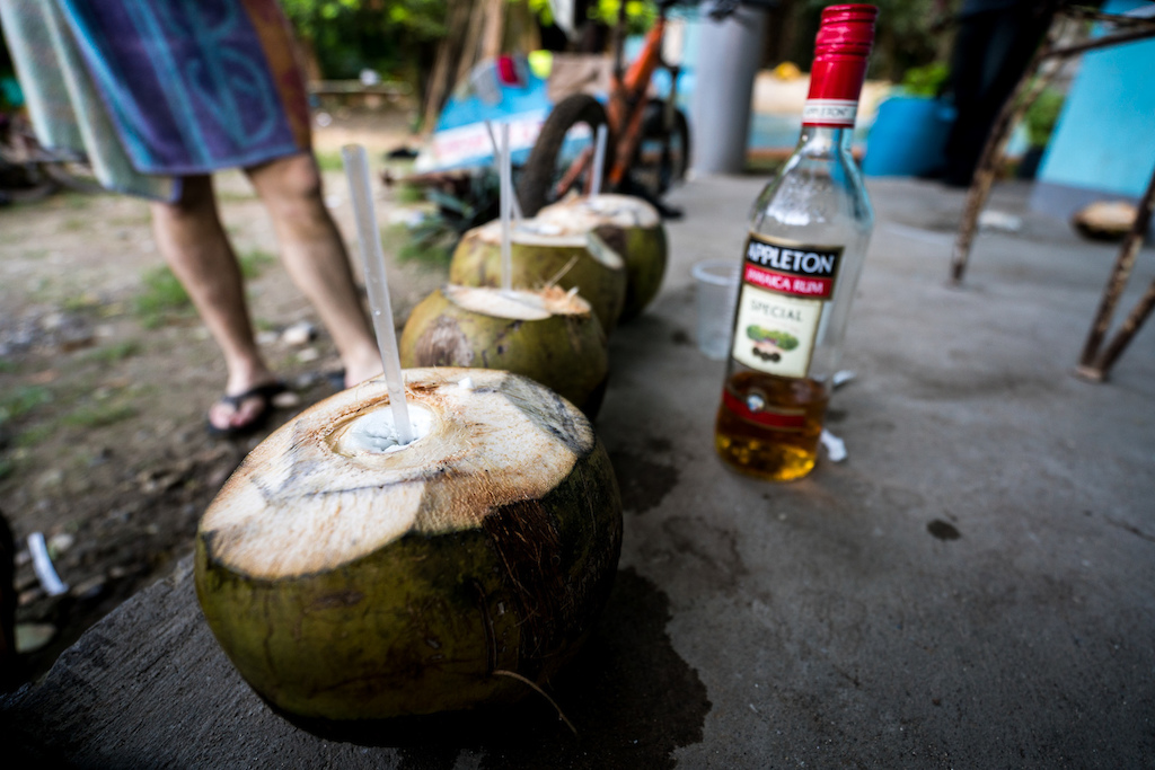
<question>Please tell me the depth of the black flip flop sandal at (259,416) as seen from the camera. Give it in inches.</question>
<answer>37.1 in</answer>
